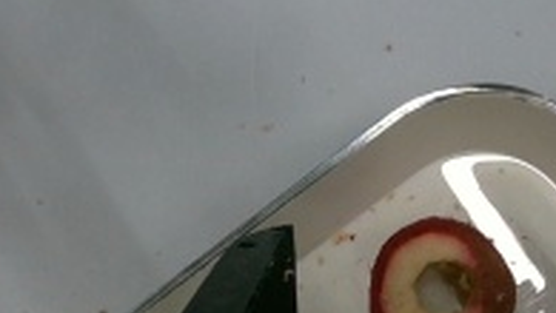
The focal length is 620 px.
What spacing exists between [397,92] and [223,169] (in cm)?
4.5

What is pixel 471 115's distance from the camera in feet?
0.41

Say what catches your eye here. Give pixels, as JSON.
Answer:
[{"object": "ring", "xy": [443, 294]}]

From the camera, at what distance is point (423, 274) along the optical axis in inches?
4.48

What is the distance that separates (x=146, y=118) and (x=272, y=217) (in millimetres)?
45

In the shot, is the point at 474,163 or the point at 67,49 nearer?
the point at 474,163

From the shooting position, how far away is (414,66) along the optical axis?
0.479ft

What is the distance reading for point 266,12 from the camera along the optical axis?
0.529ft

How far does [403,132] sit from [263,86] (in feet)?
0.13

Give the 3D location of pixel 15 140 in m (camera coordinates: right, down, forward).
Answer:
(-0.064, -0.003, 0.171)

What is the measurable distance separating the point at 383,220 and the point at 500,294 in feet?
0.11

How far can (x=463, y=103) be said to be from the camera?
123 mm

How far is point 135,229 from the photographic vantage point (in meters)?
0.15

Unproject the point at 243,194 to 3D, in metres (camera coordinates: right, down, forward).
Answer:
(-0.007, 0.009, 0.149)

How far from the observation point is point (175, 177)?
15.5cm

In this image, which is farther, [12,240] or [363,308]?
[12,240]

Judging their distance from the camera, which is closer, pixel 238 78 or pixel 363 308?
pixel 363 308

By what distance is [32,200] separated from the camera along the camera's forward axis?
16.5 cm
